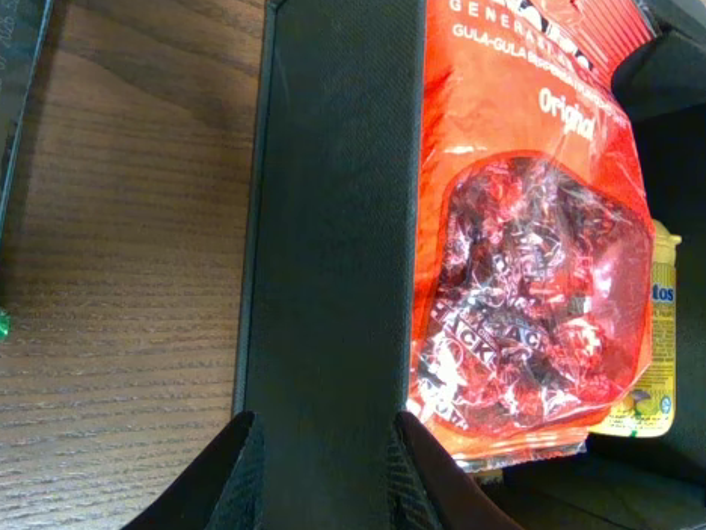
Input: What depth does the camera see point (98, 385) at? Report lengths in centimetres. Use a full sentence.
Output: The depth of point (98, 385) is 14.1 cm.
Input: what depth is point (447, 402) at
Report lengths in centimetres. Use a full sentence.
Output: The distance between the lens and point (447, 402) is 12.6 cm.
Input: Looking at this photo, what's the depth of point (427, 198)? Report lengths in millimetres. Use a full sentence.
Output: In camera coordinates, point (427, 198) has a depth of 120 mm.
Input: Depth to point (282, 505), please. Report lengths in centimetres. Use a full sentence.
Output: The distance between the lens and point (282, 505) is 13.7 cm.
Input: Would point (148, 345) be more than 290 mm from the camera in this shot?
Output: no
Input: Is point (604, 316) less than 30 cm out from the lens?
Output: yes
